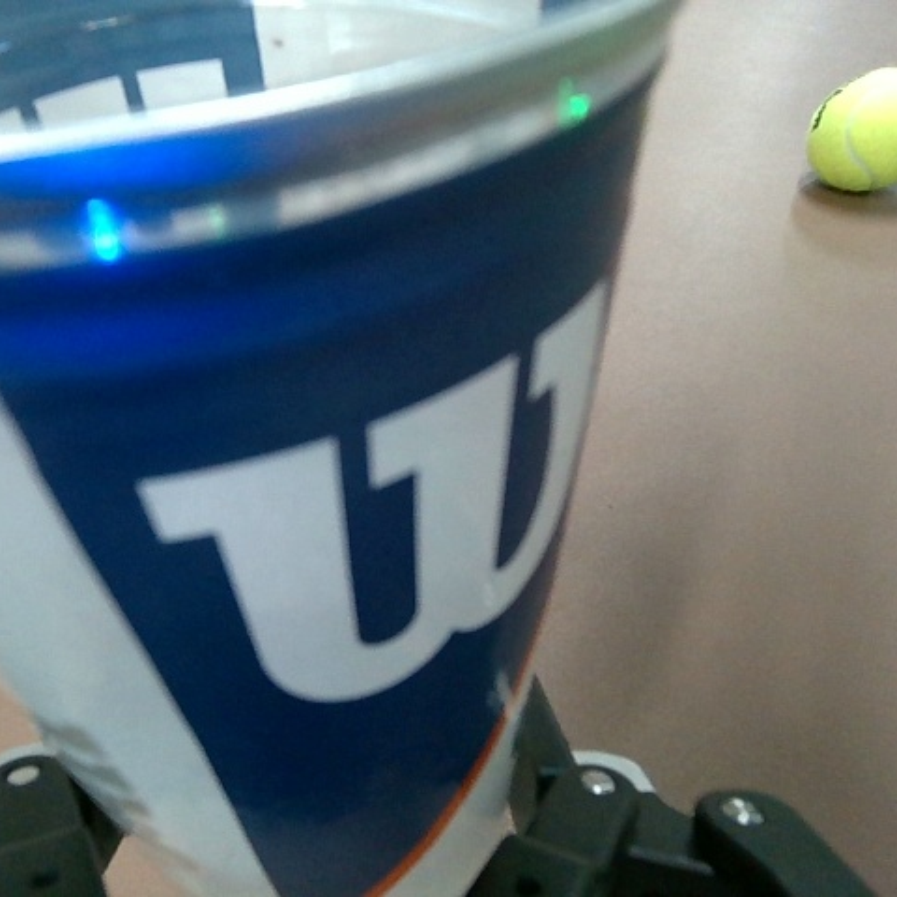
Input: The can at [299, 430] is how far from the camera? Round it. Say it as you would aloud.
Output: six centimetres
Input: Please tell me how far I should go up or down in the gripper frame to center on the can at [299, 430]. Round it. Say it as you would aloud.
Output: up: seven centimetres
